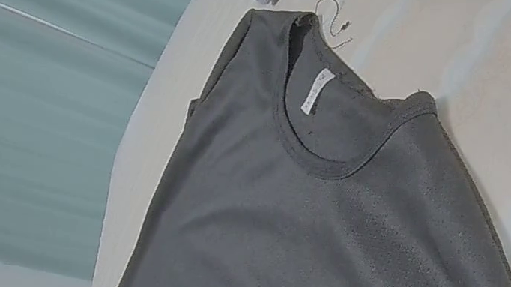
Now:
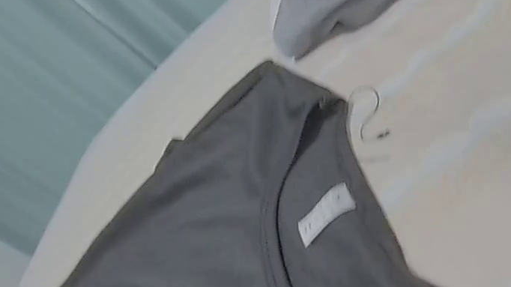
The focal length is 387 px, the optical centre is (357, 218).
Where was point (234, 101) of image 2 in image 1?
[233, 52]
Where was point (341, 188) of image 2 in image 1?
[324, 71]
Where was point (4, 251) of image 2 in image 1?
[64, 281]
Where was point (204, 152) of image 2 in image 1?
[220, 98]
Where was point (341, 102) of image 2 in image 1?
[311, 16]
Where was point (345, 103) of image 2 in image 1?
[315, 15]
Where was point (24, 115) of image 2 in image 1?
[47, 151]
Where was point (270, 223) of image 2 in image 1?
[282, 118]
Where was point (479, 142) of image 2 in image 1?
[408, 3]
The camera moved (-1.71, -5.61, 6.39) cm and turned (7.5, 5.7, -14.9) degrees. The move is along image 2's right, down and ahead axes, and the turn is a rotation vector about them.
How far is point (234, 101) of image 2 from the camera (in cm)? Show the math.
In image 1: (233, 52)
Lens distortion: too large to triangulate
Depth ≈ 34.4 cm
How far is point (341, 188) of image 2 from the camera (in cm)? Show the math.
In image 1: (324, 71)
Lens distortion: too large to triangulate
Depth ≈ 19.4 cm
